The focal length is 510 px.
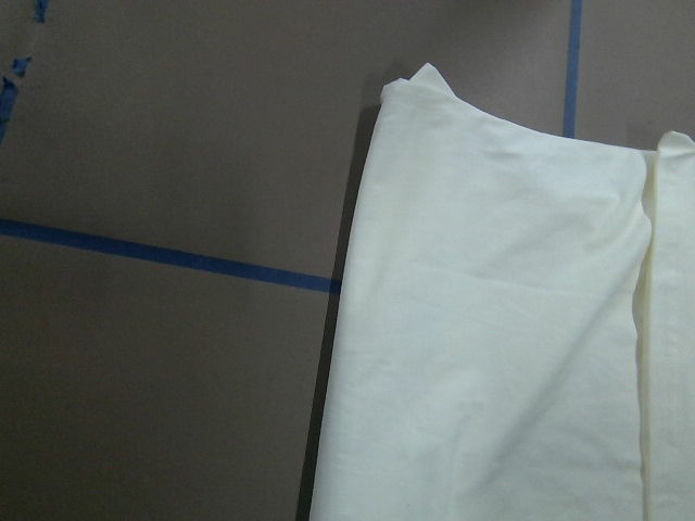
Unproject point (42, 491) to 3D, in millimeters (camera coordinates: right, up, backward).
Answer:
(-175, -131, -288)

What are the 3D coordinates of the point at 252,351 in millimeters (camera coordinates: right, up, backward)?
(-61, -56, -323)

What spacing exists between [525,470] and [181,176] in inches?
11.93

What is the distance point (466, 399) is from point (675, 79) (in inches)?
13.18

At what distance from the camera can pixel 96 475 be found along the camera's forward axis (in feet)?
0.97

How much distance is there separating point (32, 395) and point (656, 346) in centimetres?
42.2

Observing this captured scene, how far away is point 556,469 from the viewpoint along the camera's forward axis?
345 mm

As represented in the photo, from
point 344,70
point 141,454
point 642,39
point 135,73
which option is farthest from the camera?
point 642,39

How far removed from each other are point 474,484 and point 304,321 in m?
0.15

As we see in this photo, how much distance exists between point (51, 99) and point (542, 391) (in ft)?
1.26

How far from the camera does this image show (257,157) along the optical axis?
0.35 metres

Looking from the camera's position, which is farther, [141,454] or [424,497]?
[424,497]

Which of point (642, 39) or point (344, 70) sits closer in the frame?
point (344, 70)

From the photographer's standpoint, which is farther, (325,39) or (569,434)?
(325,39)

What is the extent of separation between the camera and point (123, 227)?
1.059 ft

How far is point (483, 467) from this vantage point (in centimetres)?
33.4

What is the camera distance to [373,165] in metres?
0.36

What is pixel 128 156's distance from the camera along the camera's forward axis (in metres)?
0.33

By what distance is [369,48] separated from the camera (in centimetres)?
38.0

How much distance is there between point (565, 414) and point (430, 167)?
7.81 inches

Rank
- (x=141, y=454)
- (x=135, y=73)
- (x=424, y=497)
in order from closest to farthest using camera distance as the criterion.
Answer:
(x=141, y=454), (x=424, y=497), (x=135, y=73)

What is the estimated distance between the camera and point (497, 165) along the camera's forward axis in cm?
38.0

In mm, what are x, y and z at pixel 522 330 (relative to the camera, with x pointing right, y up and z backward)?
(124, -47, -358)
